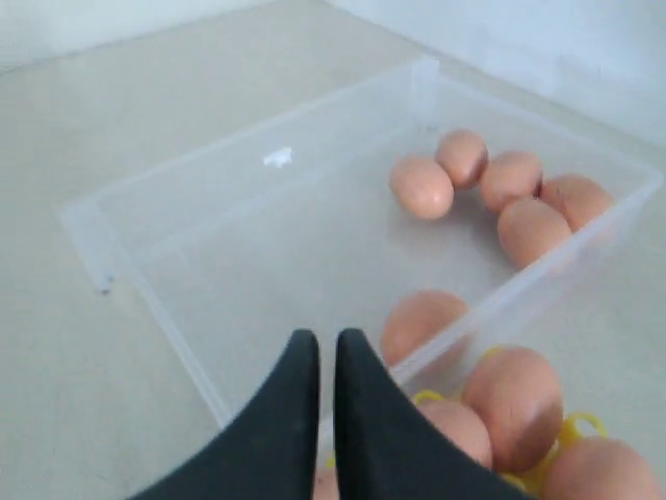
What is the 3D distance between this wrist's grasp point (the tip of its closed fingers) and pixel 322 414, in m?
0.018

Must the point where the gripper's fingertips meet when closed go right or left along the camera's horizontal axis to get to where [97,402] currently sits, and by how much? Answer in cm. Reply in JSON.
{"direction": "left", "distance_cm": 14.0}

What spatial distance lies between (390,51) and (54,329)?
20.43 inches

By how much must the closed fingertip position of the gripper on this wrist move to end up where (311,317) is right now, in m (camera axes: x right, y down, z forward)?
(-0.013, 0.028, 0.229)

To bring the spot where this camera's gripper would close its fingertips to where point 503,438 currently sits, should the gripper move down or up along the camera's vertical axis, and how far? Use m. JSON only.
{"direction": "down", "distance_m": 0.056}

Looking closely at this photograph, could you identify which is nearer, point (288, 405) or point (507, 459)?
point (288, 405)

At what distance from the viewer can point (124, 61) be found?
71.7 cm

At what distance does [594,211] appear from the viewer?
34.2 centimetres

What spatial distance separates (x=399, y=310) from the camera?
0.303m

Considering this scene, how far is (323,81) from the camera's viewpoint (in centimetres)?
62.0

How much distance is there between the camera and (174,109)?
0.592 meters

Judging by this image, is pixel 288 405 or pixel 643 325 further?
pixel 643 325

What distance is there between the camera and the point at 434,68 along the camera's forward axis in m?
0.469

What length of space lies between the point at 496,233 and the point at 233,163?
213mm

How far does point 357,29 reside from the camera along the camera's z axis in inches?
29.53

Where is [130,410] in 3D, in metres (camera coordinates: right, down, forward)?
(-0.119, 0.107, 0.306)

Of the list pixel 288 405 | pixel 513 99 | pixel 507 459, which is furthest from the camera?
pixel 513 99

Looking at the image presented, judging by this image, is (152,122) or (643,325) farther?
(152,122)

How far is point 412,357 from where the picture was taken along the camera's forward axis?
0.834 feet

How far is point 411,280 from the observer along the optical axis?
36.9 centimetres

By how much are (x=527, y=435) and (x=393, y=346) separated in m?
0.088

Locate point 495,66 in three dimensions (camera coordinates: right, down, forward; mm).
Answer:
(184, -182, 577)

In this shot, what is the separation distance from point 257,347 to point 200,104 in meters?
0.361

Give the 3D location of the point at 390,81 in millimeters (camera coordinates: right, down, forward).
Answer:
(52, -129, 449)

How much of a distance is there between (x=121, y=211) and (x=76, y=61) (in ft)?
1.585

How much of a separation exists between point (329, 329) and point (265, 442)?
270 mm

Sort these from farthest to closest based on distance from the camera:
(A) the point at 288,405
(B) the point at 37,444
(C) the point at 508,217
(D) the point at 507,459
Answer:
(C) the point at 508,217, (B) the point at 37,444, (D) the point at 507,459, (A) the point at 288,405
